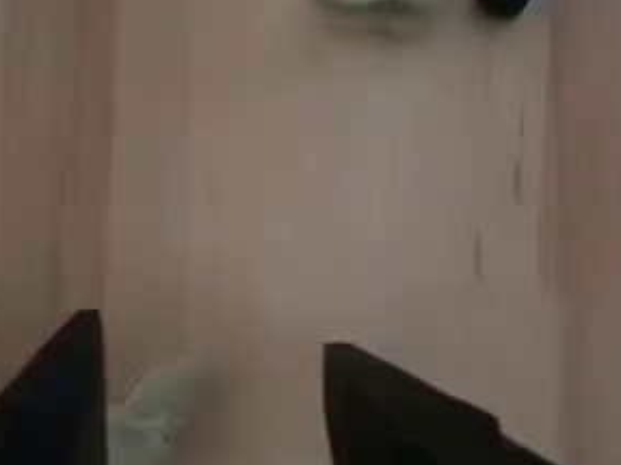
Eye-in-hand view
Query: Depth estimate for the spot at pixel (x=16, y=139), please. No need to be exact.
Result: Its depth is about 6 in.
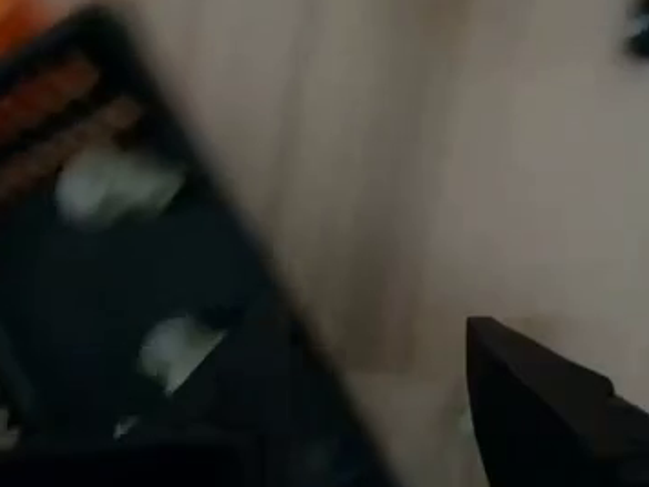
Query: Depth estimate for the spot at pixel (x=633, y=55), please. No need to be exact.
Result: Its depth is about 7 in.
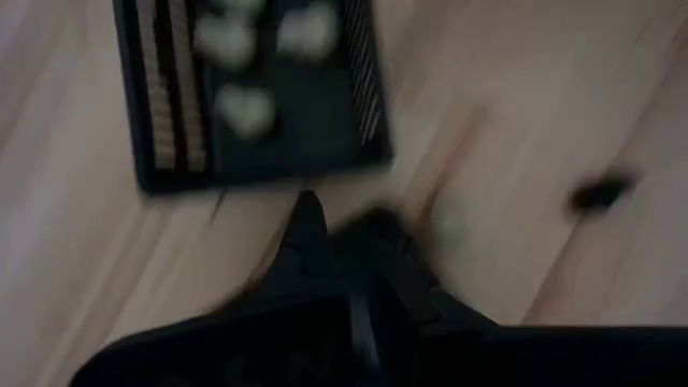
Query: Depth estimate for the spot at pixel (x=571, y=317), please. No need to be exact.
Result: Its depth is about 8 in.
